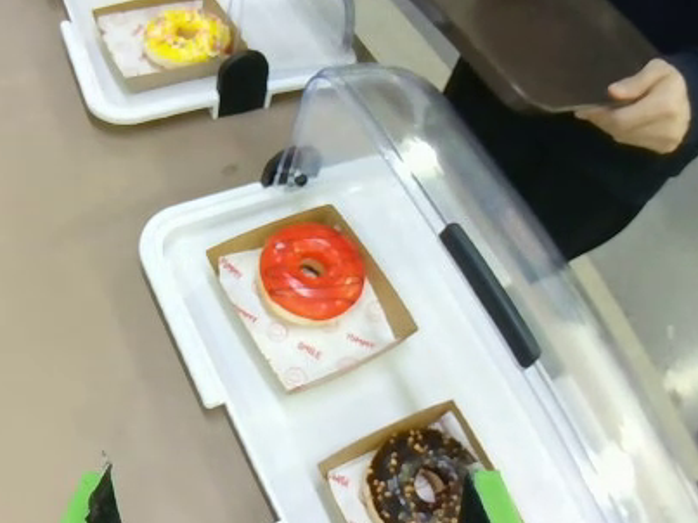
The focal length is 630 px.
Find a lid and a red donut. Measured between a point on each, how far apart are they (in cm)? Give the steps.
Lid: at (369, 111), depth ~ 41.1 cm
Red donut: at (312, 267), depth ~ 52.3 cm
Gap across the image ~ 10.5 cm
Depth gap = 52.3 - 41.1 = 11.2 cm
Straight-line distance = sqrt(gap across the image**2 + depth gap**2) = sqrt(10.5**2 + 11.2**2) = 15.4 cm
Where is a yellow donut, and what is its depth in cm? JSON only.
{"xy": [180, 37], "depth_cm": 63.9}
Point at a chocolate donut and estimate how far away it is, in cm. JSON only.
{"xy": [411, 454], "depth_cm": 45.6}
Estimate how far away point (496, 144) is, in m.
0.77
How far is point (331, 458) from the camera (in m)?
0.45
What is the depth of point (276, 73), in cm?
64.3
